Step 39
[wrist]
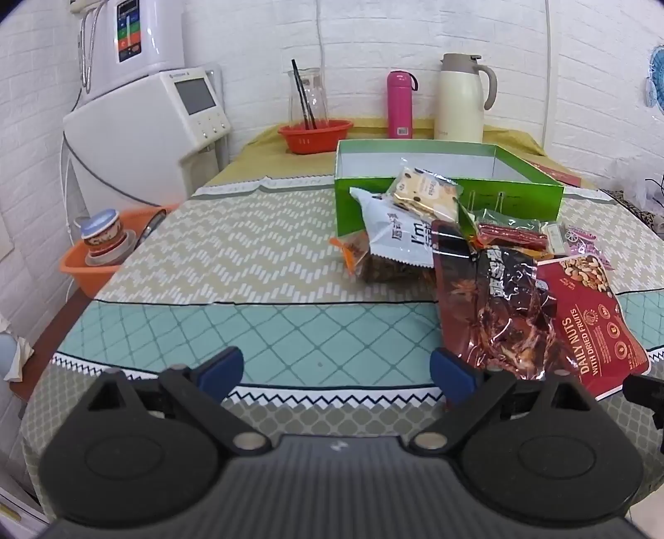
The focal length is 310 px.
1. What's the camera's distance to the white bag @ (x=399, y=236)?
22.4 cm.
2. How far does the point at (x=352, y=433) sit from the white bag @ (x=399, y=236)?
13.9 cm.
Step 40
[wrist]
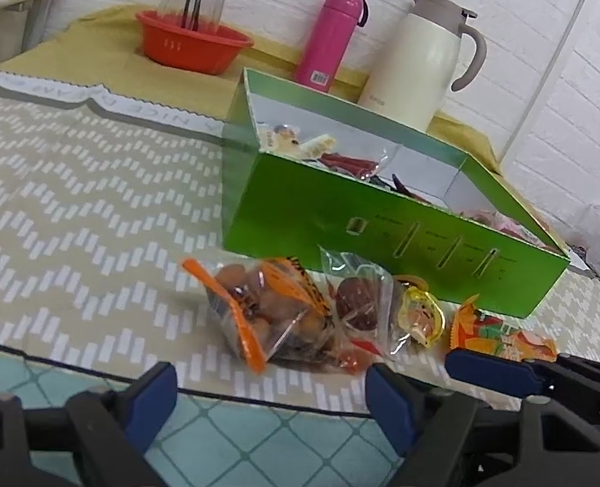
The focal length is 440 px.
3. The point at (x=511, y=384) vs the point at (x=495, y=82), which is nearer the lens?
The point at (x=511, y=384).
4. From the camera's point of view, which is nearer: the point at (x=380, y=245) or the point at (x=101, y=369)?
The point at (x=101, y=369).
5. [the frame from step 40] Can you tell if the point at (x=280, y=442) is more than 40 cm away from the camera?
No.
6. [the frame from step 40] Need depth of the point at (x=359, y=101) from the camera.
74.4 cm.
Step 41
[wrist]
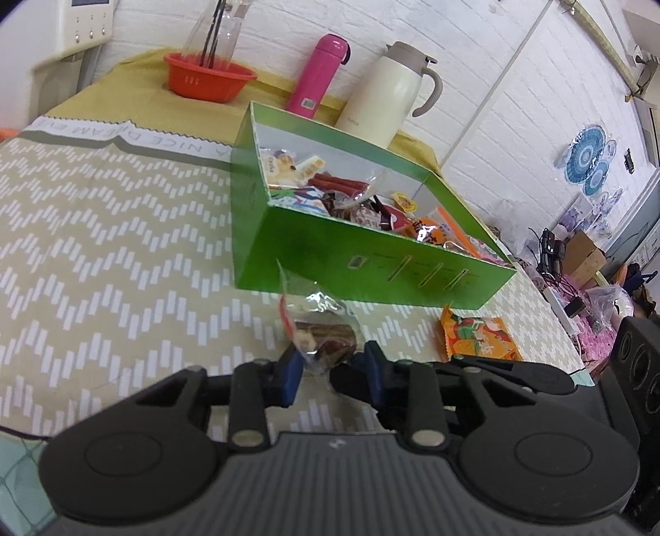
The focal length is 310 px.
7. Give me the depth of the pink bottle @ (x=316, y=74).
52.4 cm.
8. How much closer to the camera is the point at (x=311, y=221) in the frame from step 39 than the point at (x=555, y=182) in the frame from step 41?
64.6 cm.
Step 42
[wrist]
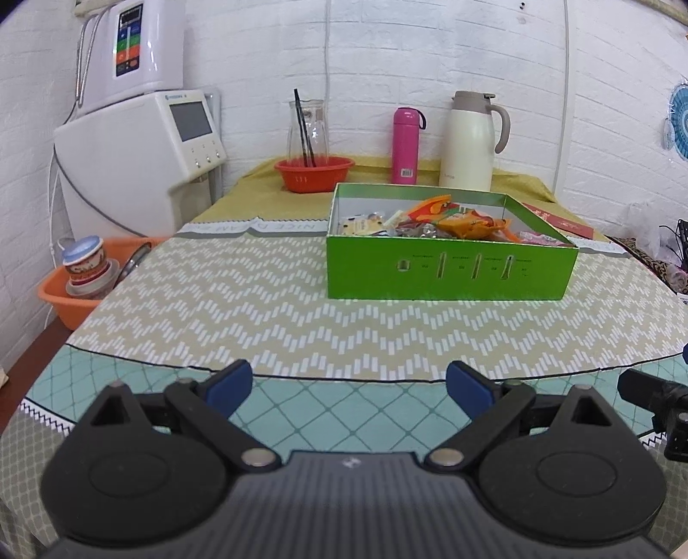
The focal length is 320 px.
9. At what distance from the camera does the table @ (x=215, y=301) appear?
31.7 cm.
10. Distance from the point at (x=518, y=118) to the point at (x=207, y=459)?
94.2 cm.
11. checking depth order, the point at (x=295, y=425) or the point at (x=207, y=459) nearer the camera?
The point at (x=207, y=459).
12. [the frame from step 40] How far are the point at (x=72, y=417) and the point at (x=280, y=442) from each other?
11.5 cm.
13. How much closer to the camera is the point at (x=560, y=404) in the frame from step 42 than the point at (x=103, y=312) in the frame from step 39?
18.1 cm.
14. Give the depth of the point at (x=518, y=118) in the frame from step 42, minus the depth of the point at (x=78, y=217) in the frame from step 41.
54.2 cm.
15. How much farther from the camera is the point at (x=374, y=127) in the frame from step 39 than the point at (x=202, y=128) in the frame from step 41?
42.6 cm.
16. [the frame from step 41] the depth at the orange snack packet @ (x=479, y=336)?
26.2 cm.
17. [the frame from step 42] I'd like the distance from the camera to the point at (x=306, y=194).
67.3 cm.
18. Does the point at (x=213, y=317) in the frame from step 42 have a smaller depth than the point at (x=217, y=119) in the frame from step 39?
Yes.
